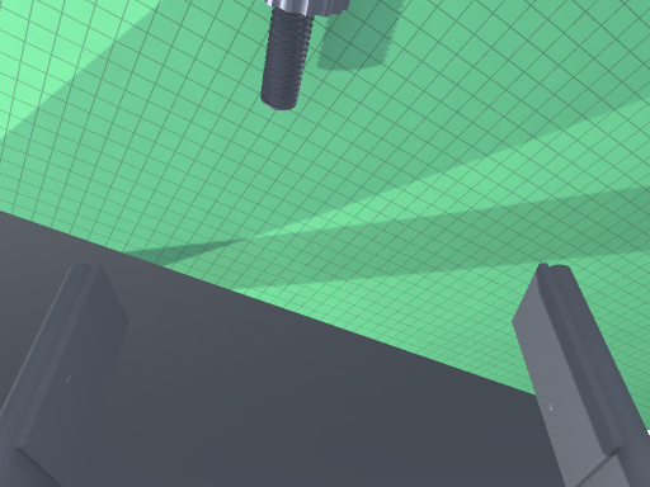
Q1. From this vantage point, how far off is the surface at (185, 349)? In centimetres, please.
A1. Roughly 183.4cm.

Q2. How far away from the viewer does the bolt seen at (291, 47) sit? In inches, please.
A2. Roughly 9.0in.

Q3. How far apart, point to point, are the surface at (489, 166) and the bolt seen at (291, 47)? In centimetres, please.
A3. Roughly 16.2cm.

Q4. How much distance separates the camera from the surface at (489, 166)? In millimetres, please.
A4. Roughly 323mm.

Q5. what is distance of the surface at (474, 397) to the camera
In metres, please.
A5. Roughly 2.183m.

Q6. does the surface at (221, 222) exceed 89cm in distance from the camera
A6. No.

